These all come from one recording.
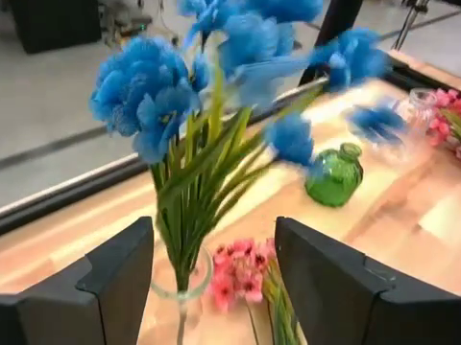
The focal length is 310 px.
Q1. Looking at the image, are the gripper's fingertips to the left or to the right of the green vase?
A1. left

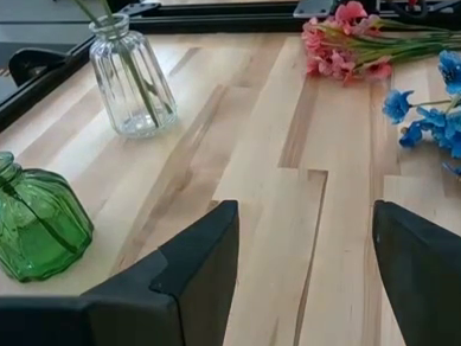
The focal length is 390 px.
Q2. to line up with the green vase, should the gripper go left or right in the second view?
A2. left

